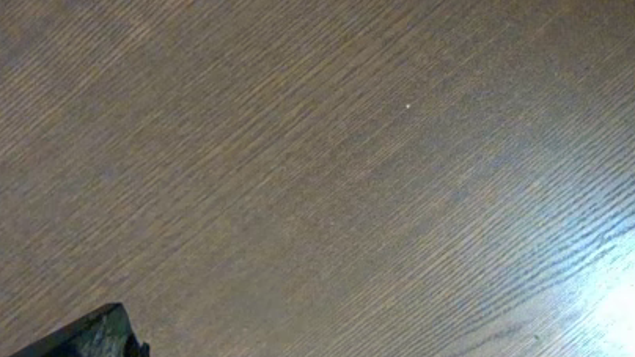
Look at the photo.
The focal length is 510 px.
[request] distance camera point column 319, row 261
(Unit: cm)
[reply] 30.7 cm.
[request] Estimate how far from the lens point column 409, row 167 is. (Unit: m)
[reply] 0.298 m.
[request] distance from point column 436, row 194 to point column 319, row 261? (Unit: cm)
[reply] 7.9 cm.
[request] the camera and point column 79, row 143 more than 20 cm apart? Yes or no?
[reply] Yes.
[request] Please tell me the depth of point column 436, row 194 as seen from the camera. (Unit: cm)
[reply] 29.9 cm.
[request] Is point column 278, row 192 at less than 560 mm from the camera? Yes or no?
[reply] Yes.
